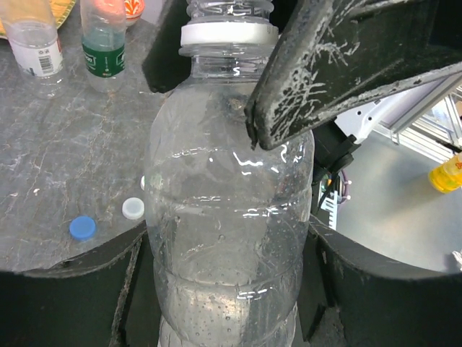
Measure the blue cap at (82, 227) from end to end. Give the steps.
Real span ≈ 3.3 cm
Endpoints: (82, 216), (82, 240)
Span in the image = 240 − 216 = 24 px
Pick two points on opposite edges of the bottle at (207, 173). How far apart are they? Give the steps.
Real span ≈ 5.3 cm
Endpoints: (144, 173), (311, 173)
Span in the image = 311 − 144 = 167 px
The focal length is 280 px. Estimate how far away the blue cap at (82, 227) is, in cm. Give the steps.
Depth = focal length × real span ÷ span in the image = 280 × 3.3 ÷ 24 = 38.5 cm
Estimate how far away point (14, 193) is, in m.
0.390
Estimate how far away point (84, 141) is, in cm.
46.8
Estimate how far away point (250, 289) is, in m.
0.086
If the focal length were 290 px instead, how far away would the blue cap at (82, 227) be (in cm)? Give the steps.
Depth = focal length × real span ÷ span in the image = 290 × 3.3 ÷ 24 = 39.9 cm
